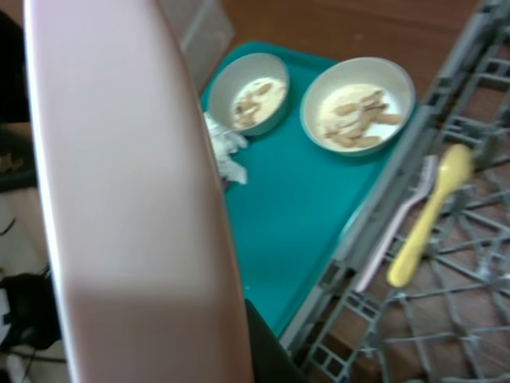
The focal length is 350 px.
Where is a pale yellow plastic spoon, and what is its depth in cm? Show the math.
Location: (456, 168)
Edge pixels: (388, 282), (468, 148)
Apparent span = sqrt((468 - 388)^2 + (282 - 148)^2) = 156 px
Physical span ≈ 15.5 cm
Distance = focal length * physical span / apparent span = 350 * 15.5 / 156 = 34.8 cm
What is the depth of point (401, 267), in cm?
33.1
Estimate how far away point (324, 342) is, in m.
0.370
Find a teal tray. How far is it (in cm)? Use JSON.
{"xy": [302, 196], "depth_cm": 44.2}
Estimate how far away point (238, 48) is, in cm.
56.0
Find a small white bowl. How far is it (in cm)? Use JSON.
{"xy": [257, 65], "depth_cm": 50.1}
